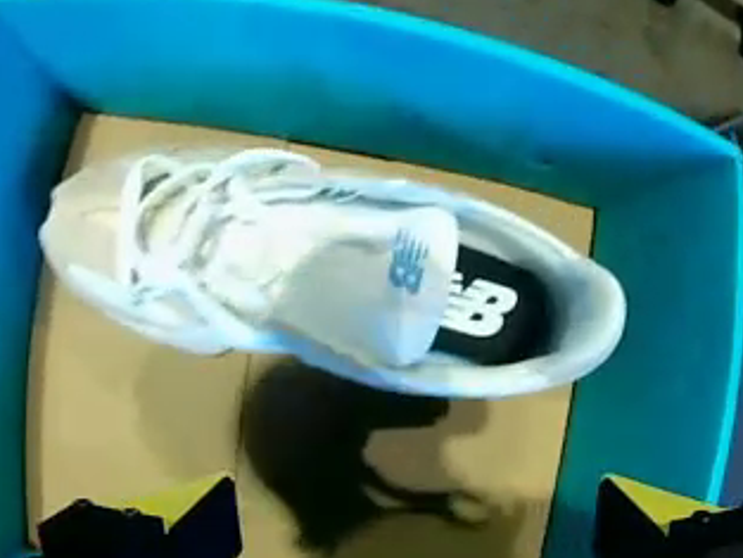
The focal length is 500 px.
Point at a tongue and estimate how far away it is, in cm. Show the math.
Position in the image: (369, 293)
Endpoints: (340, 352), (400, 212)
Span in the image = sqrt((400 - 340)**2 + (352 - 212)**2) = 152 px
True span ~ 6.0 cm
Distance = focal length * true span / span in the image = 500 * 6.0 / 152 = 19.7 cm
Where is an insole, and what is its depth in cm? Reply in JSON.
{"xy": [494, 324], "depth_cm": 26.1}
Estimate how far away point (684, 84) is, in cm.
139.1
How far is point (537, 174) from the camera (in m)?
0.291
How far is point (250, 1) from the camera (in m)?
0.152
